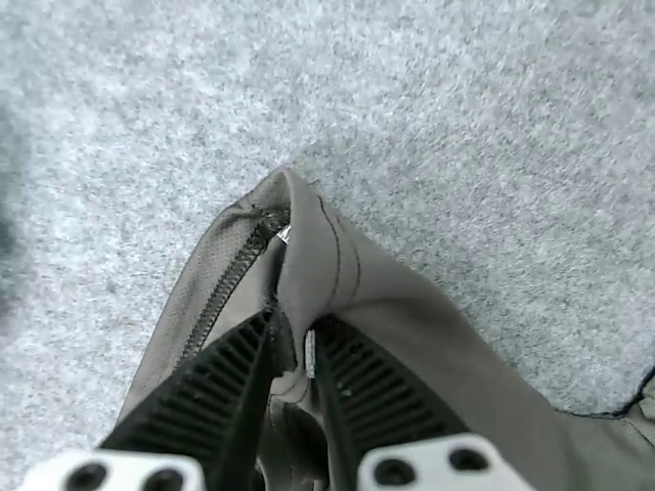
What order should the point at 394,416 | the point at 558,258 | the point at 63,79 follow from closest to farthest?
the point at 394,416 → the point at 63,79 → the point at 558,258

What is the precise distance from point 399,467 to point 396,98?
10.7cm

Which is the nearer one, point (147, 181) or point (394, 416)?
point (394, 416)

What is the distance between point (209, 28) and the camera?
0.136 metres

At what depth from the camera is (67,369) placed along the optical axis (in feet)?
0.575

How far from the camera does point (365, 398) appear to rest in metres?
0.094

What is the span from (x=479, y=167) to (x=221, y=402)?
0.110 meters

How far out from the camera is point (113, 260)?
16.0cm

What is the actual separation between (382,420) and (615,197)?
0.401 ft

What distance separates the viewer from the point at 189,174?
0.151 meters

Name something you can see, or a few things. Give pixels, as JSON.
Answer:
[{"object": "olive shirt", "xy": [409, 327]}]

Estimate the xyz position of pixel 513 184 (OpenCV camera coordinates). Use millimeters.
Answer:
(66, -18, 155)

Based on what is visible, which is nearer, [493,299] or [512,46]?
[512,46]

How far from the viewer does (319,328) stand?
12.4 cm

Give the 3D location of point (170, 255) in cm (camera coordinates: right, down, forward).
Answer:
(-5.0, 0.5, 16.0)

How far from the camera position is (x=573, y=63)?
143 millimetres

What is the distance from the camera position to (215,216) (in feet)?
0.510

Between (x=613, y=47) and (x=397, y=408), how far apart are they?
12.8cm
